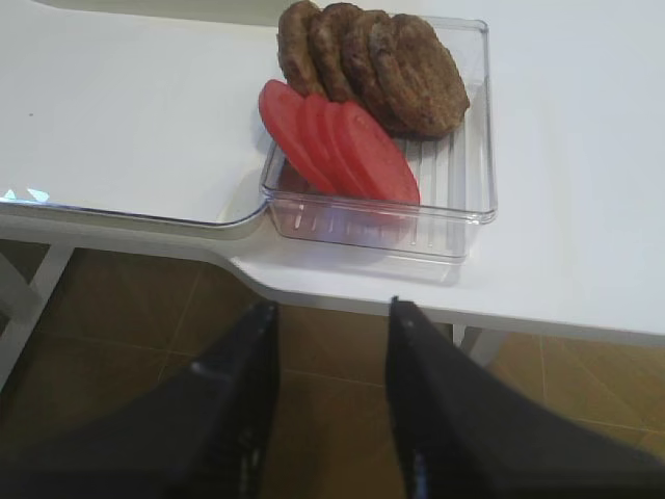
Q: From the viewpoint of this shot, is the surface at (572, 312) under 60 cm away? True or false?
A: true
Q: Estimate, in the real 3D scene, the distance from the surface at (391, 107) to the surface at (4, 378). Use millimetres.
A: 1086 mm
